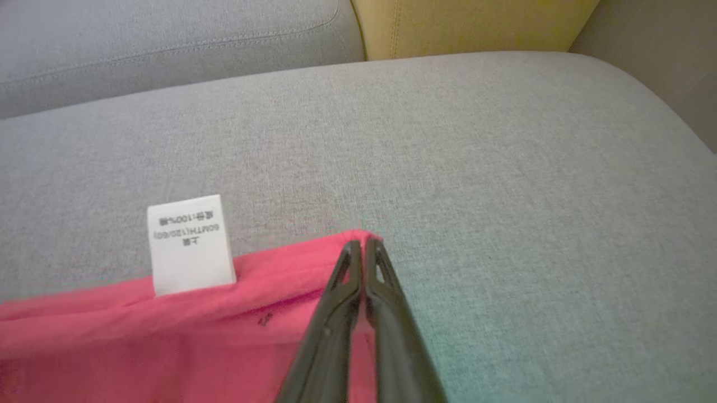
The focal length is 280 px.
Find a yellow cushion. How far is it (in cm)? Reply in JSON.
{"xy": [411, 28], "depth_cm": 34.4}
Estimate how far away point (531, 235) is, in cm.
17.1
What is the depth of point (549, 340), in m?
0.146
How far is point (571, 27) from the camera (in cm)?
36.3
